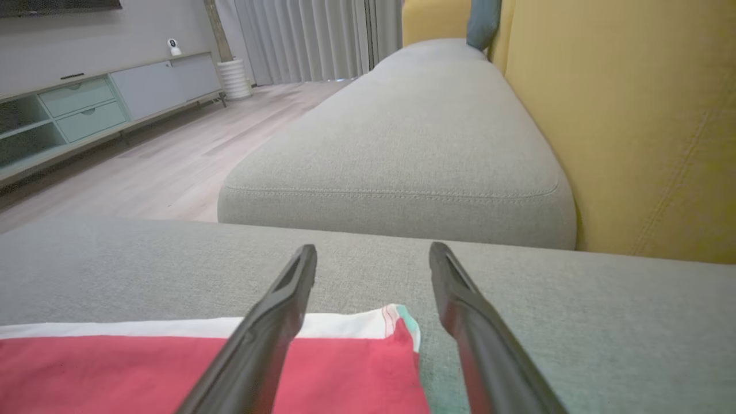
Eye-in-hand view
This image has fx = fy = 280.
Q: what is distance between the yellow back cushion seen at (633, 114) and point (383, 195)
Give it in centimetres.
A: 28.5 cm
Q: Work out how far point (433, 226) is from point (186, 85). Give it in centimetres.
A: 279.8 cm
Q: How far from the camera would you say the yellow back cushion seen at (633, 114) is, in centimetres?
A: 28.2 cm
